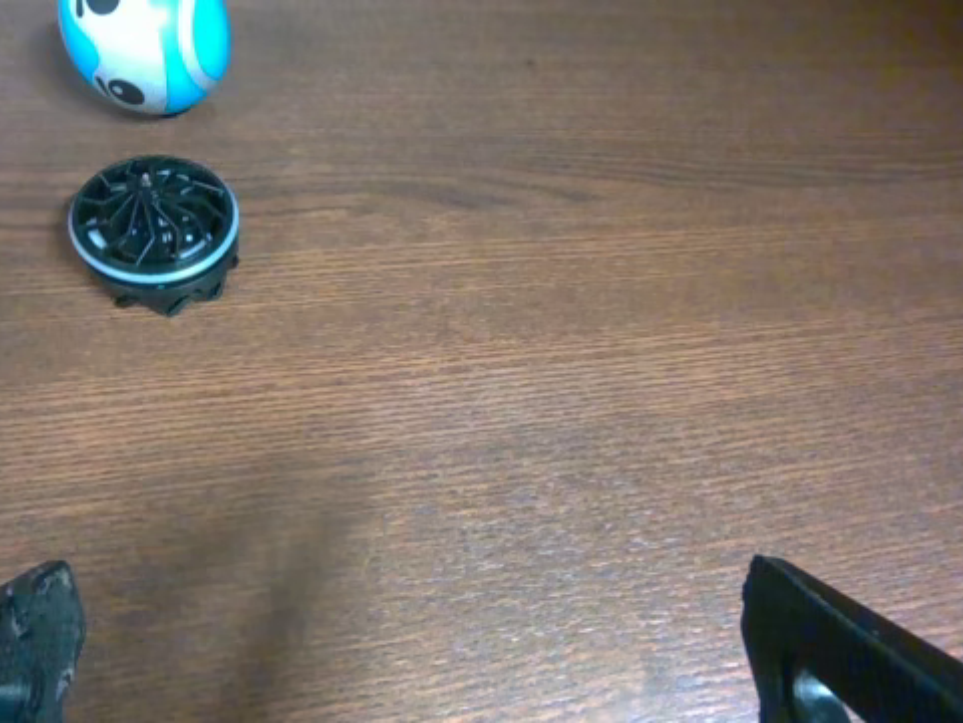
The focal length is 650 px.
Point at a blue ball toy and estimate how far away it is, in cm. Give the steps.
Location: (147, 47)
Edges: (71, 57), (227, 57)
Apparent size = 227 - 71 = 156 px
Real size ≈ 5.5 cm
Distance = focal length * real size / apparent size = 650 * 5.5 / 156 = 22.9 cm
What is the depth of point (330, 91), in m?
0.291
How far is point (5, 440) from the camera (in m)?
0.189
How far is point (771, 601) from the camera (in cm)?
8.5
